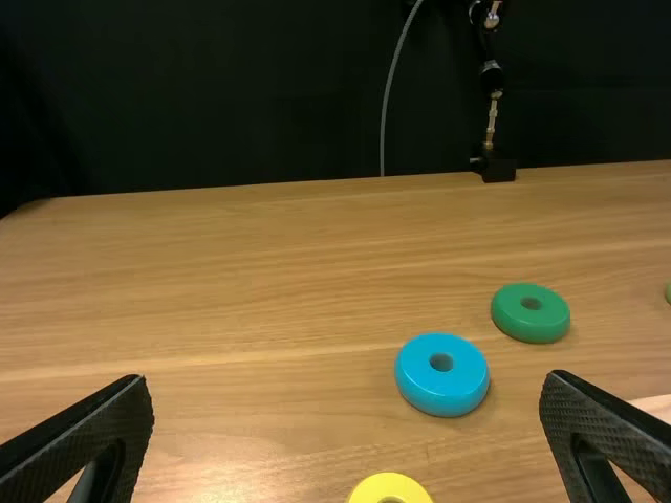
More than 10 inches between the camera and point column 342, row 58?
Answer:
yes
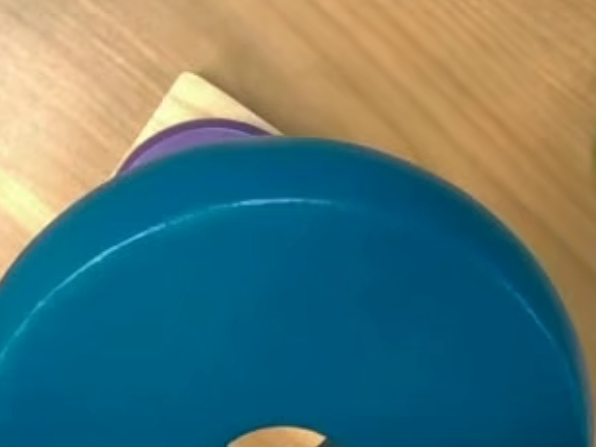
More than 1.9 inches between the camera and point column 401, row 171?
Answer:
yes
